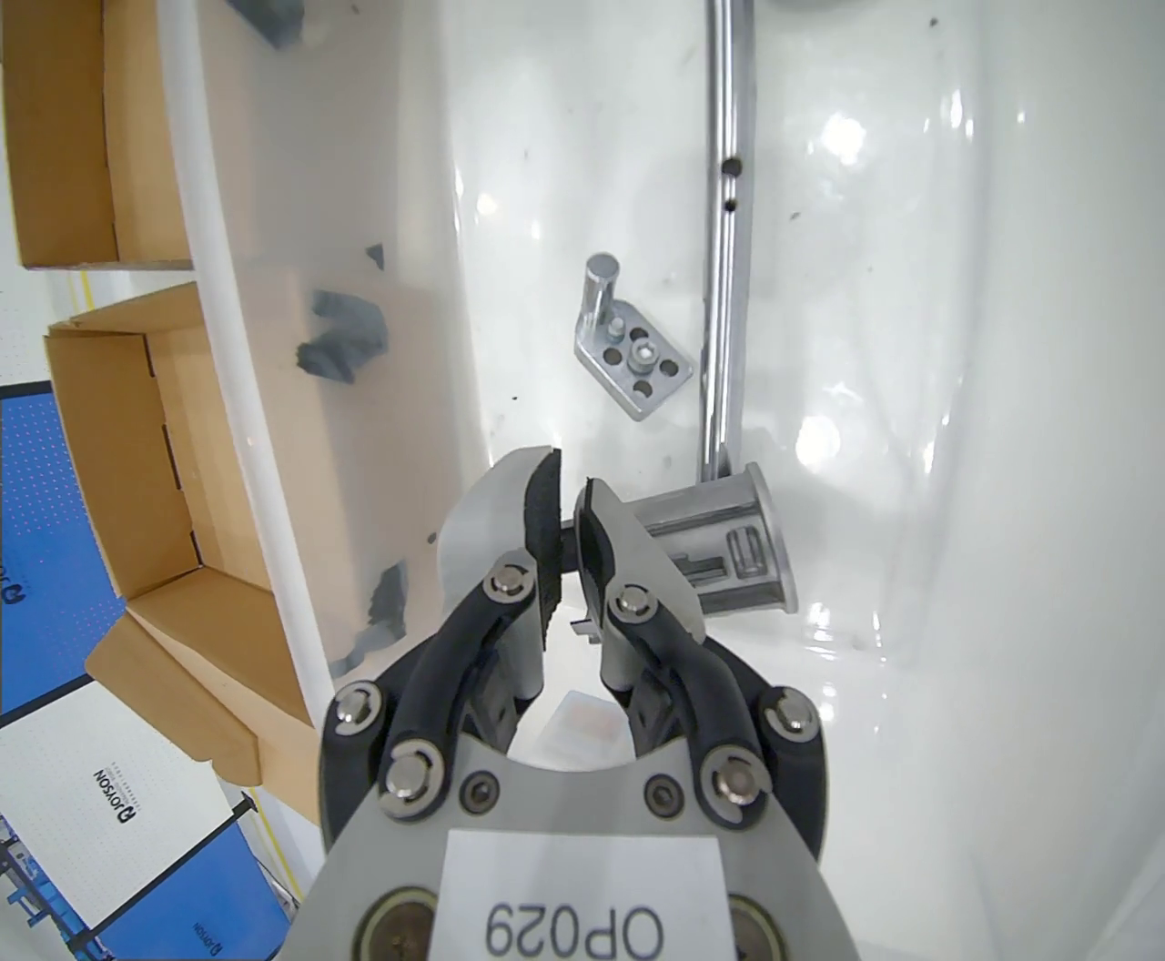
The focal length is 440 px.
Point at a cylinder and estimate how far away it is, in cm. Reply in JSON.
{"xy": [719, 544], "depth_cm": 12.4}
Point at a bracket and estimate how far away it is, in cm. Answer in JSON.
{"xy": [628, 359], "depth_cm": 15.1}
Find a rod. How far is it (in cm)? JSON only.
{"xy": [723, 229], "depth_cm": 13.4}
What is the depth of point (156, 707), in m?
0.348
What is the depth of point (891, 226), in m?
0.116
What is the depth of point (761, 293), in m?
0.135
